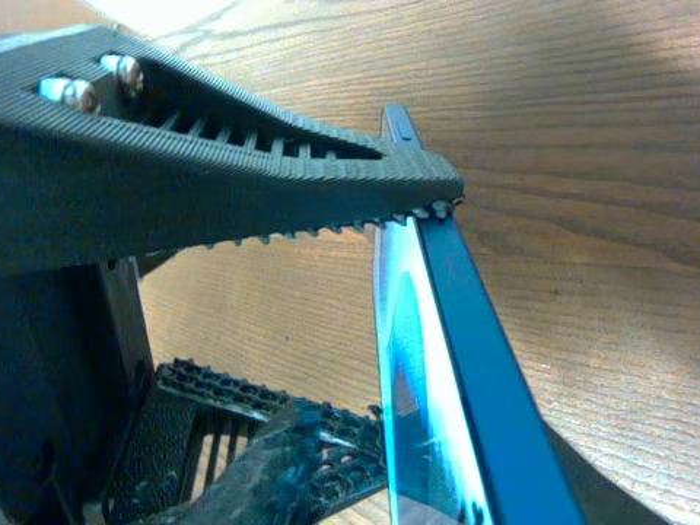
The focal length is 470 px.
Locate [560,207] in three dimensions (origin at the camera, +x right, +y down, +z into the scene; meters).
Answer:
(0.107, -0.028, 0.231)

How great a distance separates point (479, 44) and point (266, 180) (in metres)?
0.284

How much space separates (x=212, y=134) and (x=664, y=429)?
0.196 m

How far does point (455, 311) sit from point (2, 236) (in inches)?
2.02

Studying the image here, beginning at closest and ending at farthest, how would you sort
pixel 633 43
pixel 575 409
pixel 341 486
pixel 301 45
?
pixel 341 486, pixel 575 409, pixel 633 43, pixel 301 45

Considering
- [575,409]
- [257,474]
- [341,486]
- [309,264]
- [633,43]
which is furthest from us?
[309,264]

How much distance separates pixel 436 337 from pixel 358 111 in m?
0.316

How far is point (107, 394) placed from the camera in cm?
12.3

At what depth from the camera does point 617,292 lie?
0.203 m

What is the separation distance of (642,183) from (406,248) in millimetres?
175

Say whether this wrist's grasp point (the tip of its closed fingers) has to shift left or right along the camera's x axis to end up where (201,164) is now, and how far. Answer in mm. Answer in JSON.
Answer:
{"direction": "left", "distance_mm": 24}

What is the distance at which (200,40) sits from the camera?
574mm

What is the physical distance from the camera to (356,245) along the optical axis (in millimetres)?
316

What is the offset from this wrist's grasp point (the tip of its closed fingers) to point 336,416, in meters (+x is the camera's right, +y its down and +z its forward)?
(-0.010, 0.010, 0.041)

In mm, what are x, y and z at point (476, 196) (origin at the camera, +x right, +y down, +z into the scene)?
(72, -38, 265)

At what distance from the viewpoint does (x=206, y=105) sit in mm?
85

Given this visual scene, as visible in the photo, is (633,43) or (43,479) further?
(633,43)

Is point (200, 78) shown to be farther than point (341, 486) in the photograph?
No

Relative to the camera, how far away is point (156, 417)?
13.6cm

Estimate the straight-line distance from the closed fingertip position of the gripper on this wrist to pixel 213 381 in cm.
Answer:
7.1

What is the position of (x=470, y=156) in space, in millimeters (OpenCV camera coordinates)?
(72, -62, 276)

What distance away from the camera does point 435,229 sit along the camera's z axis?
3.07 inches

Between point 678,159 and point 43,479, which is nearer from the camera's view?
point 43,479

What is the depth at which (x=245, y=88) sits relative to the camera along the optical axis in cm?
47.0

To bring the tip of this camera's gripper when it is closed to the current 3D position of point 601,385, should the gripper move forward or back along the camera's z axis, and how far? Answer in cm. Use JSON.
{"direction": "forward", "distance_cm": 10.2}

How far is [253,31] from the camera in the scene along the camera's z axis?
1.629 feet

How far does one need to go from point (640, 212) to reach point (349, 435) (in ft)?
0.552
